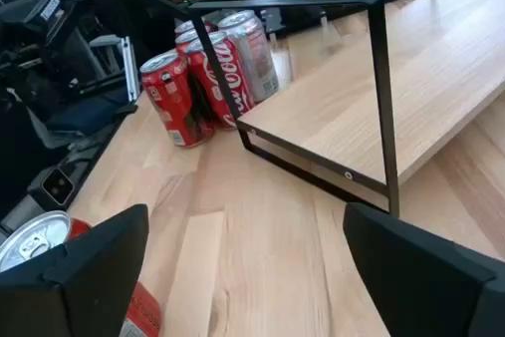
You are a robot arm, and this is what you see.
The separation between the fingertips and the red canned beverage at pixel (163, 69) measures 0.329 m.
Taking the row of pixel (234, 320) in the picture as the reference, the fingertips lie above it.
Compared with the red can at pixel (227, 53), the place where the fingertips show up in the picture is lower.
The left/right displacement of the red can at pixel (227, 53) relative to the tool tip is 0.002 m to the left.
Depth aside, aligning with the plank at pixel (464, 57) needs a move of 0.240 m to the right and 0.038 m up.
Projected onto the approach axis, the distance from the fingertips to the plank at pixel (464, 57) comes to 0.251 m.
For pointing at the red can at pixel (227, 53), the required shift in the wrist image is up.
